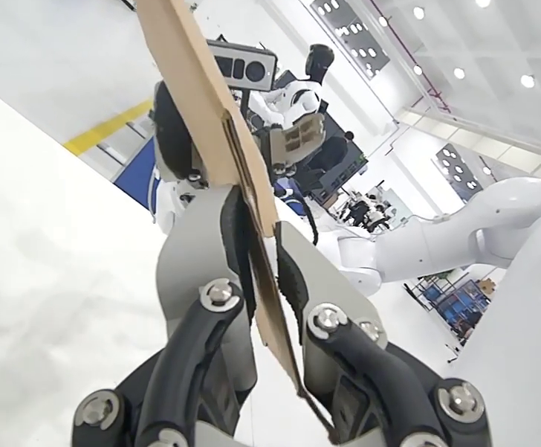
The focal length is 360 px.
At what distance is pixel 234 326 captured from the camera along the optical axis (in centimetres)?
8.8

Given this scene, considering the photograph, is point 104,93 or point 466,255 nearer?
point 466,255

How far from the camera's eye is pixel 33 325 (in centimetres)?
37.8

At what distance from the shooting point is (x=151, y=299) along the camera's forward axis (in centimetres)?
54.1

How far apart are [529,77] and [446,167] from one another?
6.990ft

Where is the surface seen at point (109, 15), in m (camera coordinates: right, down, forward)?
(-2.220, -2.855, 4.893)

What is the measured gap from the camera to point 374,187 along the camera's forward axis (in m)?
6.764

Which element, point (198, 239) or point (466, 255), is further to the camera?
point (466, 255)

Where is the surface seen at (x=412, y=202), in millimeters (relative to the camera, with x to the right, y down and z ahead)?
(2777, -405, 6791)

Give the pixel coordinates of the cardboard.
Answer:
(177,44)

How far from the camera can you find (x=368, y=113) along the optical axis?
6812 millimetres

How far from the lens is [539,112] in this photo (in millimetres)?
5314

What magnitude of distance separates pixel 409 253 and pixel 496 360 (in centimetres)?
22.1

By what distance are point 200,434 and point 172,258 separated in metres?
0.048

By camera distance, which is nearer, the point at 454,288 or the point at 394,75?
the point at 454,288

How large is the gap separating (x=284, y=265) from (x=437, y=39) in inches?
291.59

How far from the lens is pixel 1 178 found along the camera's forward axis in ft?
1.599

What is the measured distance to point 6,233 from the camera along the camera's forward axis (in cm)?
43.5
